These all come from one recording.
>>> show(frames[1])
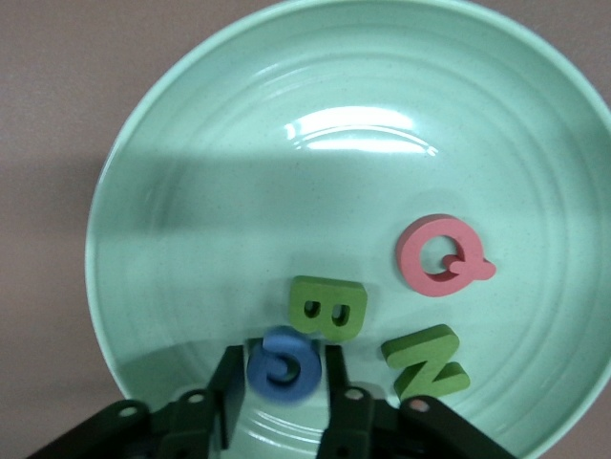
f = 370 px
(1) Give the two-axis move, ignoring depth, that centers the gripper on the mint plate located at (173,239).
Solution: 4.2 centimetres left, then 5.8 centimetres up
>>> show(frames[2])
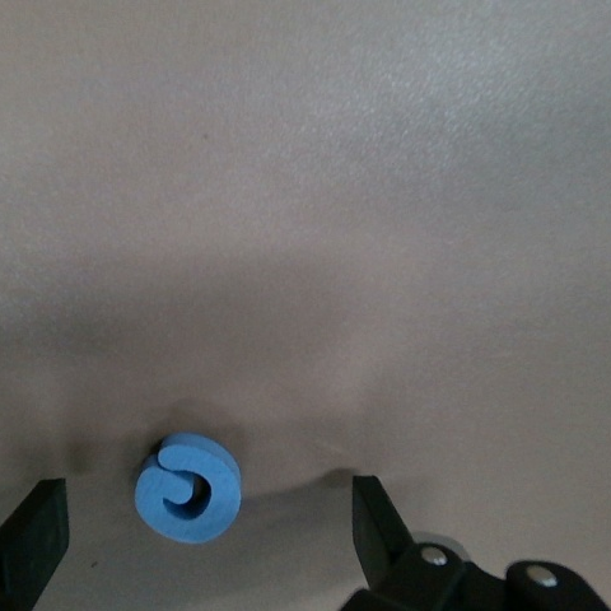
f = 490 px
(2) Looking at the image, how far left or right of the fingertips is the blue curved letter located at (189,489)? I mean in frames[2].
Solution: 0.5 centimetres left
